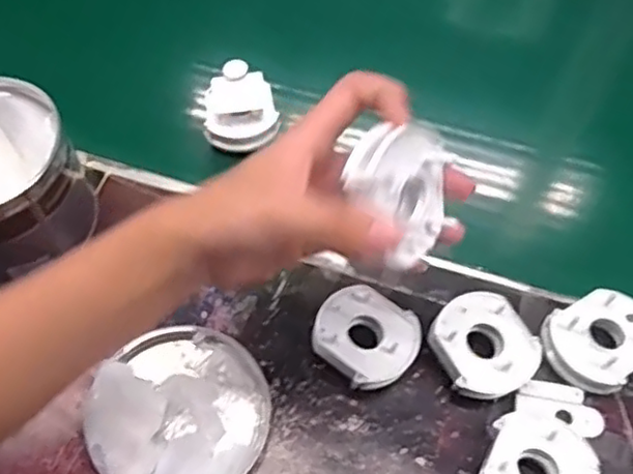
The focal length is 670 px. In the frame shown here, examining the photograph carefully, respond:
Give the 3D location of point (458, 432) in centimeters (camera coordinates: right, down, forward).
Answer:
(9.6, 13.6, 46.6)

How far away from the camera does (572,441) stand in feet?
1.410

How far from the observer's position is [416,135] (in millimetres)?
354

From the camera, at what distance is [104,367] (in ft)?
1.517

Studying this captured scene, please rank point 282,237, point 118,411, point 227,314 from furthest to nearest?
point 227,314 > point 118,411 > point 282,237

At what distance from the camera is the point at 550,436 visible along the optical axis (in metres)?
0.433

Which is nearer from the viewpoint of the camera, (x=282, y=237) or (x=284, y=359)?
(x=282, y=237)

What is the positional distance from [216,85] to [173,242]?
28.5cm

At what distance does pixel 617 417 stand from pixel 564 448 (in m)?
0.068

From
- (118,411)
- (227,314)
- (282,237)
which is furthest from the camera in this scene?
(227,314)

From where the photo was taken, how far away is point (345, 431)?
464mm

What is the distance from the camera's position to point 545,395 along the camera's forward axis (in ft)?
1.568

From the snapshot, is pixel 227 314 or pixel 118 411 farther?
pixel 227 314

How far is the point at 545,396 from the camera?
0.478 m

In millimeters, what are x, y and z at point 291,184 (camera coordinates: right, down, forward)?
(-15, -26, 356)

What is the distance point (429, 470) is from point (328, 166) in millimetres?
226

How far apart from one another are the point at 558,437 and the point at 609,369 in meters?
0.065

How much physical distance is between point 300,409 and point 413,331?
97 mm

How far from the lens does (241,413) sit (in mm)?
467

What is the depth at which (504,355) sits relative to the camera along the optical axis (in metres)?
0.465

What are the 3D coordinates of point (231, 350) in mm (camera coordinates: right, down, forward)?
(-65, 86, 493)

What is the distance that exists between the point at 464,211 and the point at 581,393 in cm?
52.2

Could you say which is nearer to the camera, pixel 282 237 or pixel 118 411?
pixel 282 237
